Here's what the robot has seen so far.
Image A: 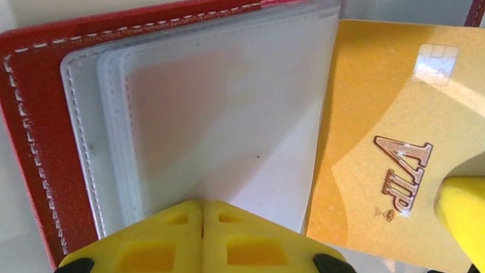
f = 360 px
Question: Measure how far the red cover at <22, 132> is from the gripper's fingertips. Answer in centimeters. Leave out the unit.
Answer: 5.1

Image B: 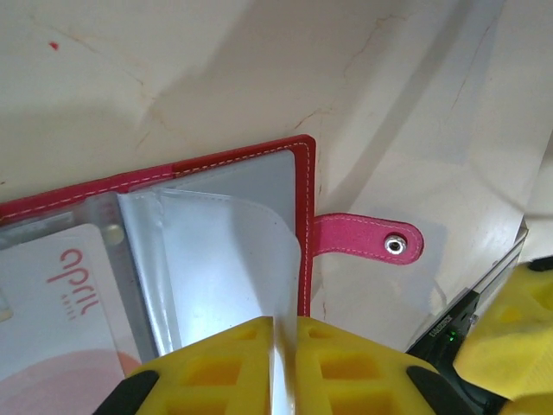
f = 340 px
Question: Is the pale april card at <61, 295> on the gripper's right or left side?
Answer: left

